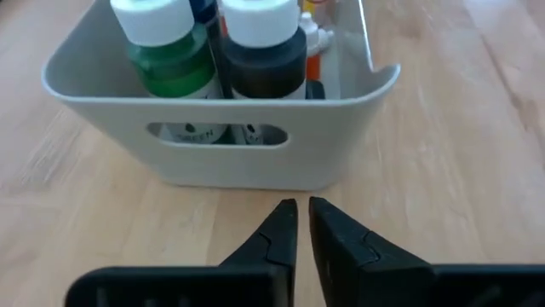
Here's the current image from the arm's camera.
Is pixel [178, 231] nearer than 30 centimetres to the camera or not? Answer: yes
